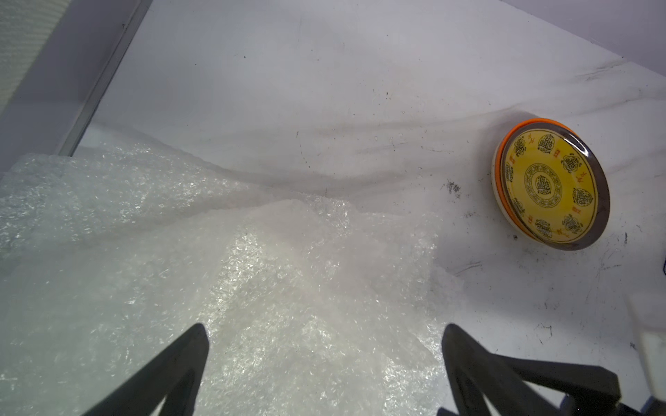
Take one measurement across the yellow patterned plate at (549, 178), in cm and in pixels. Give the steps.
Actual span ≈ 16.0 cm
Edges: (503, 140), (601, 233)
Span in the image = √((601 - 503)² + (233 - 140)²) = 135 px
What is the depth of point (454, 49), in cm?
33.1
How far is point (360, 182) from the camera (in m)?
0.270
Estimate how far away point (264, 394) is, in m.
0.218
